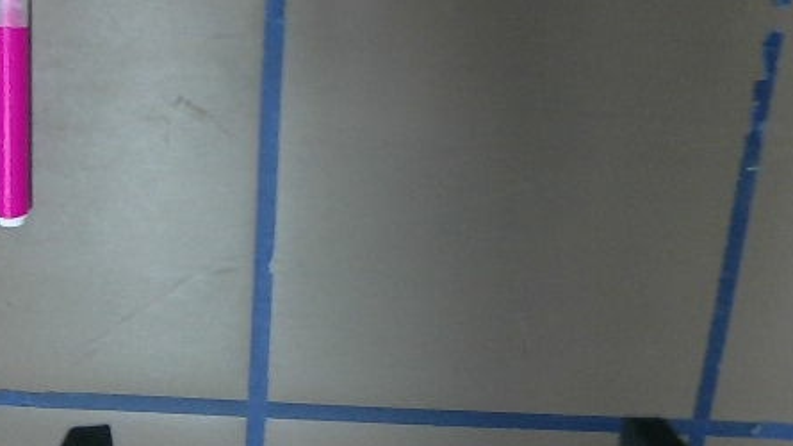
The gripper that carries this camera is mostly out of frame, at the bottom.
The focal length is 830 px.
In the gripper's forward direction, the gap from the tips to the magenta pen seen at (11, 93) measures 24.2 cm.
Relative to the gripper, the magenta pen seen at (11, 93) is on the left.
